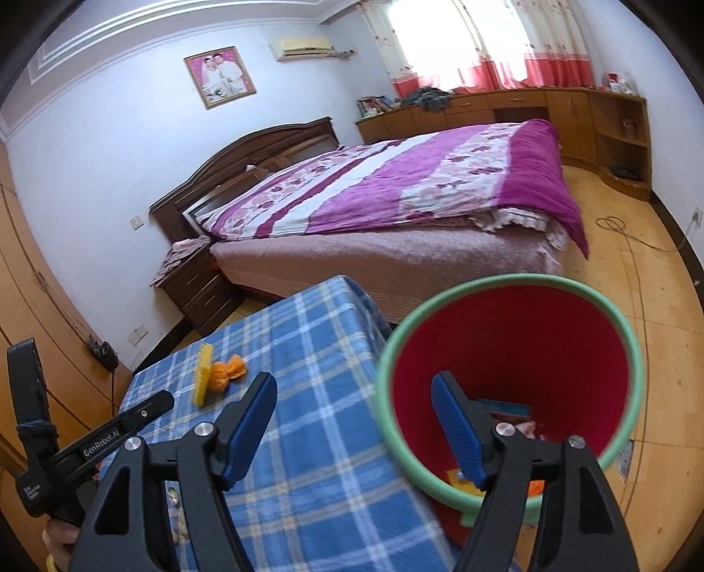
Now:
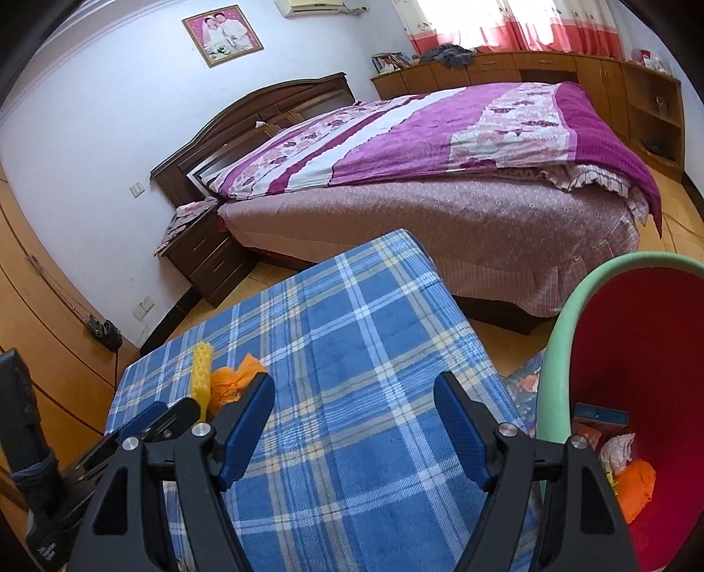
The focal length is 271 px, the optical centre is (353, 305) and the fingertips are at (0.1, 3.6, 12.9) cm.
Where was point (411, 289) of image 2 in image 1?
[334, 315]
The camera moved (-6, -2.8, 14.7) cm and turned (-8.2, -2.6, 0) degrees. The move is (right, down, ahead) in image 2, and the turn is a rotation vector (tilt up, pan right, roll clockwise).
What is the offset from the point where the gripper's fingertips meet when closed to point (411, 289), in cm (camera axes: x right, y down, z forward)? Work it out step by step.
Same point in image 1: (334, 315)
Lens distortion: small
Corrected for the turn = (334, 315) rotated by (8.2, 2.6, 0) degrees = (346, 276)
Parallax in x = 346 − 411 = -65 px
Pixels from centre = 346 − 353 = -7 px
Depth = (focal length × move right − pixels from centre × move ahead) ÷ parallax = (271 × (-6) − (-7) × 14.7) ÷ (-65) = (-1626 − (-102.9)) ÷ (-65) = -1523.1 ÷ (-65) = 23.4 cm
Right of the camera = (x − centre x) × depth ÷ focal length = (411 − 353) × 23.4 ÷ 271 = 5.0 cm
Down from the camera = (y − centre y) × depth ÷ focal length = (289 − 305) × 23.4 ÷ 271 = -1.4 cm
From the fingertips = (right, down, depth) − fingertips = (5.0, -1.4, 23.4) − (0.1, 3.6, 12.9) = (4.9, -5.0, 10.5) cm
Is that point where the fingertips would close? no
